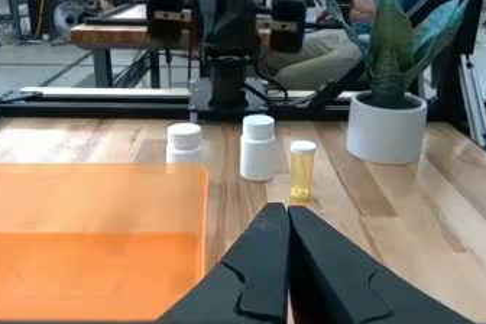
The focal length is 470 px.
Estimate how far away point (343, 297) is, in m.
0.065
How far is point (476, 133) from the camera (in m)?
0.670
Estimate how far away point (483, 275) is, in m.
0.395
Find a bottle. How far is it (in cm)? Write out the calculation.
Position in the image: (259, 142)
Edge pixels: (258, 114), (258, 180)
Apparent size = 180 - 114 = 66 px
True size ~ 7.7 cm
Depth = focal length * true size / apparent size = 470 * 7.7 / 66 = 54.8 cm
